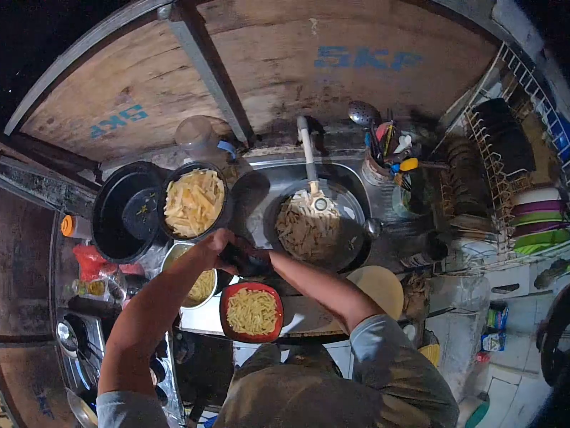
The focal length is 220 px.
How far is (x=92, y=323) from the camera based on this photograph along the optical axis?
56.8 centimetres

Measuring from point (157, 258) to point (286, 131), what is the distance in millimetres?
742

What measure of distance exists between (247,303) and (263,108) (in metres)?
0.57

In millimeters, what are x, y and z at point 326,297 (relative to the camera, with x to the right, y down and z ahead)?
(83, 159, 397)

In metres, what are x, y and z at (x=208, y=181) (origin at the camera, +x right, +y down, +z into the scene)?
(-0.222, -0.095, 0.609)

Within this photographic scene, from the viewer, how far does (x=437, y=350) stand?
2.297ft

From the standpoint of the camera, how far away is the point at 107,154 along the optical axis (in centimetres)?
66.9

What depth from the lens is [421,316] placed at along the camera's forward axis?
555mm

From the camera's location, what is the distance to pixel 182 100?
1.655 ft

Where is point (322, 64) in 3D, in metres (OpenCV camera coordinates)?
(0.100, -0.362, 0.437)

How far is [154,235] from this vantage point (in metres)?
0.85

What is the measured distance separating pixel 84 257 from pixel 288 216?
91.1 centimetres

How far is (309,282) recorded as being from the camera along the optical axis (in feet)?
1.38

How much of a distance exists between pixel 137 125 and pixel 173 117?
146 mm

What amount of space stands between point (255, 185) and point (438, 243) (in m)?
0.67

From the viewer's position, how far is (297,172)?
2.611 feet

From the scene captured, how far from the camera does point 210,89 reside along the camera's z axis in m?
0.43
